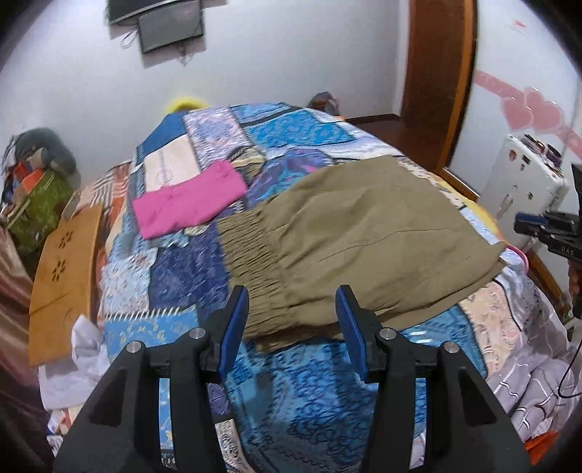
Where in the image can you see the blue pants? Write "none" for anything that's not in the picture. none
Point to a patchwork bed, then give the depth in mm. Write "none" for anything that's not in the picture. [291, 393], 147 mm
